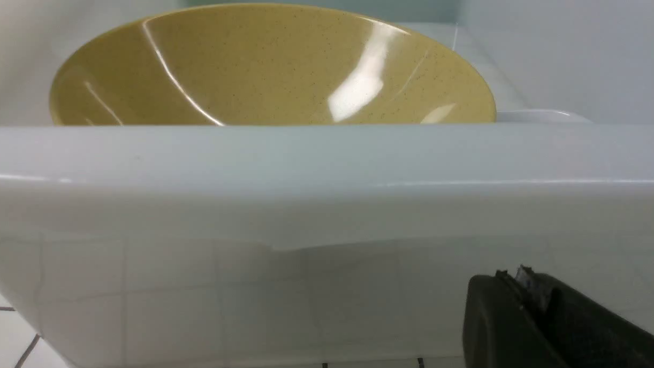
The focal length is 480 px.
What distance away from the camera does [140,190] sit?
0.375 ft

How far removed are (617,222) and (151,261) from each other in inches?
5.31

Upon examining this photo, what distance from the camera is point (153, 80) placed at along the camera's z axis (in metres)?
0.29

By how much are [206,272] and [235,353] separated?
6.8 centimetres

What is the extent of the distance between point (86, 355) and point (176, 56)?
0.18 metres

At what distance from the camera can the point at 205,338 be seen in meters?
0.20

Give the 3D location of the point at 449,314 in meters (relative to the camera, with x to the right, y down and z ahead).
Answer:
(0.049, 0.052, 0.192)

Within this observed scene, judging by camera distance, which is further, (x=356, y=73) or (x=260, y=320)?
(x=356, y=73)

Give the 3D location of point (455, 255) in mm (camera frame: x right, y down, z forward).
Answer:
(42, 23, 157)

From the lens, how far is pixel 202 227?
12.0cm

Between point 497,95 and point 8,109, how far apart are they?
0.38 m

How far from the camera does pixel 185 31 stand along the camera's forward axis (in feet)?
1.01

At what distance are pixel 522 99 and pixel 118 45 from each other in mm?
338

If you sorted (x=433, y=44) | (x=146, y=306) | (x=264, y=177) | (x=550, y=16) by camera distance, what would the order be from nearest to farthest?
(x=264, y=177)
(x=146, y=306)
(x=433, y=44)
(x=550, y=16)

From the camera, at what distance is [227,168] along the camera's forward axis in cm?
11.7

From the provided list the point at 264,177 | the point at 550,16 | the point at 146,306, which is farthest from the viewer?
the point at 550,16

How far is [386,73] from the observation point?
0.32m

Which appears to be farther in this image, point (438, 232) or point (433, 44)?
point (433, 44)

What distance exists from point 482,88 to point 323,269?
14.6 cm

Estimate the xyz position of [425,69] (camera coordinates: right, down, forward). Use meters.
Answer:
(0.061, -0.070, 0.299)

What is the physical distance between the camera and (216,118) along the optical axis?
12.49 inches

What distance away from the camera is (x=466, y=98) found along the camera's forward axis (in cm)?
26.0

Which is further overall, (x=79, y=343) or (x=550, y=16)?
(x=550, y=16)
